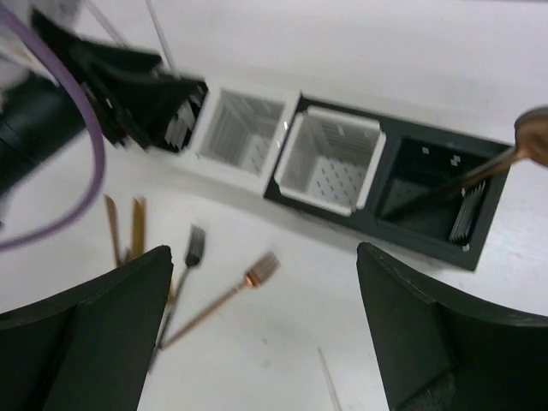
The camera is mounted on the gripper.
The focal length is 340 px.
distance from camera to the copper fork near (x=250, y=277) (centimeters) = 44.1
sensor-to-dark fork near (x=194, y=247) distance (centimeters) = 47.5
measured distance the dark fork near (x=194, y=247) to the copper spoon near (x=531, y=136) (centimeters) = 39.3
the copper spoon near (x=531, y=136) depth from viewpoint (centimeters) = 22.5
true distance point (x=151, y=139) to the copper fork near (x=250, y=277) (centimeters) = 21.3
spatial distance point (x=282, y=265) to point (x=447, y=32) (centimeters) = 36.1
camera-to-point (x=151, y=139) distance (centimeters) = 32.3
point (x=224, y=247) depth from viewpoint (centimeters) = 46.5
